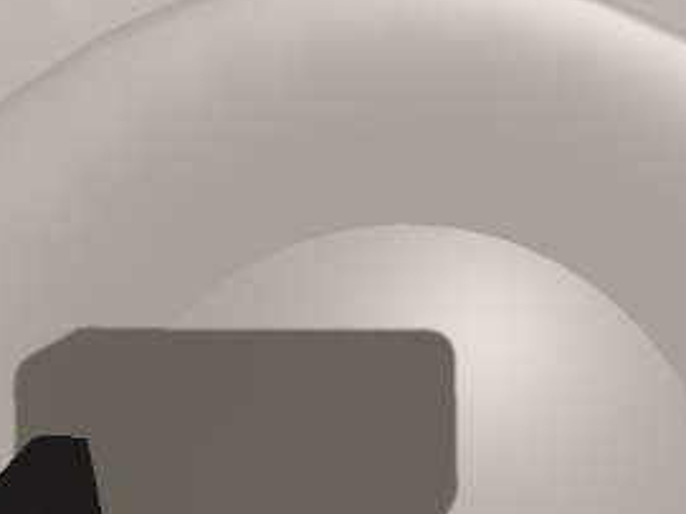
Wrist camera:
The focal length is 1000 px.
the spot at pixel <122, 132> camera depth: 18.2 cm
sensor-to-plate located at <413, 424> distance: 18.6 cm
distance the plate located at <413, 424> to the spot at pixel <99, 259>: 6.4 cm
camera-to-spot at pixel <115, 401> distance: 19.0 cm
